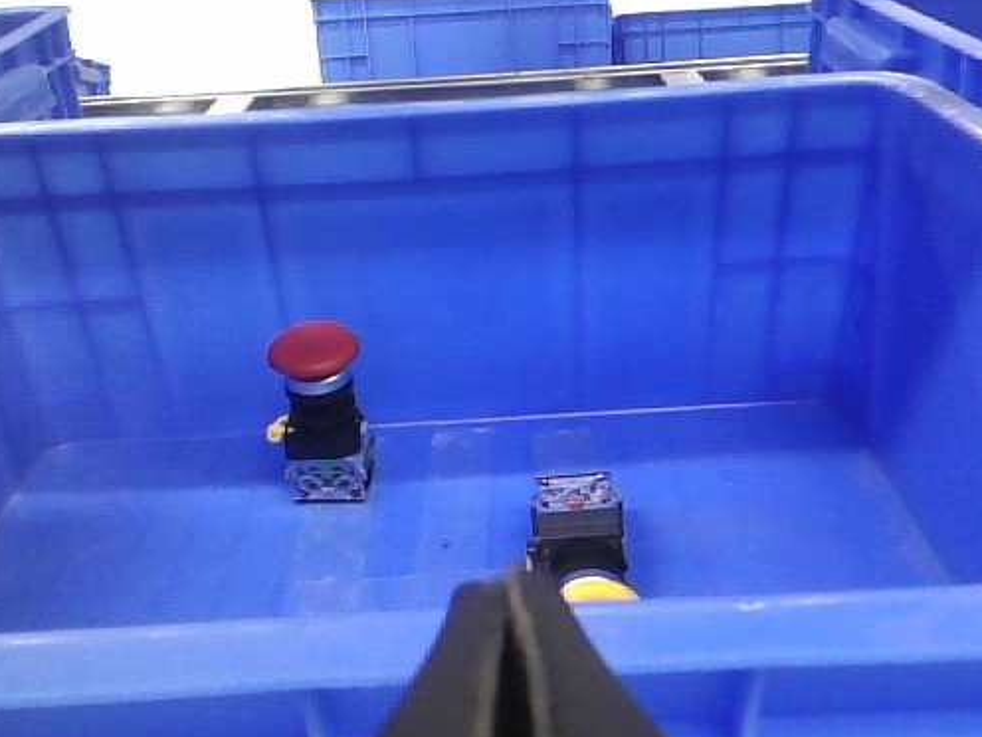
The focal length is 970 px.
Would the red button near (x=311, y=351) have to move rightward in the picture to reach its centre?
yes

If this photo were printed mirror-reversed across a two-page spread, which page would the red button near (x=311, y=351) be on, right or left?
right

